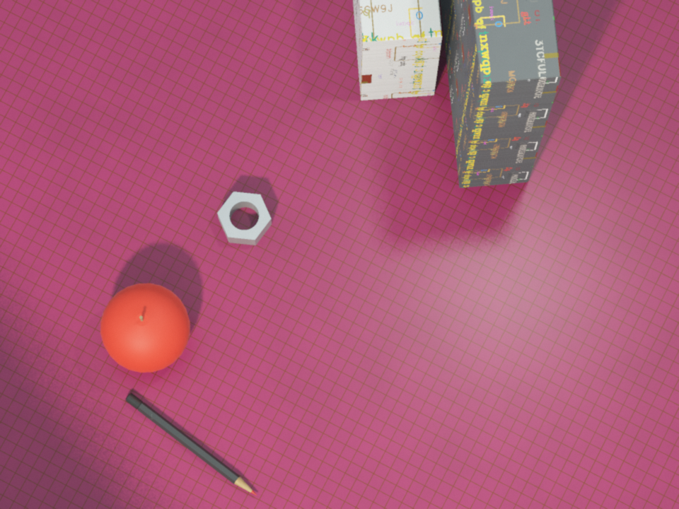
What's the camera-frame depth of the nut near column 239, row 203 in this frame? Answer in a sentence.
The camera sees the nut near column 239, row 203 at a depth of 6.4ft.

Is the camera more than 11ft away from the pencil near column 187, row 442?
no

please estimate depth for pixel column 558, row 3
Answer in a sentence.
The camera's distance to pixel column 558, row 3 comes out to 6.6ft.

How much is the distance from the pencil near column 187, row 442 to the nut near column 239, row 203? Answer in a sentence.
Between the pencil near column 187, row 442 and the nut near column 239, row 203, the distance is 0.7ft.

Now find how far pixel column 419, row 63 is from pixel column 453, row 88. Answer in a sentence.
The estimated distance from pixel column 419, row 63 to pixel column 453, row 88 is 0.2ft.

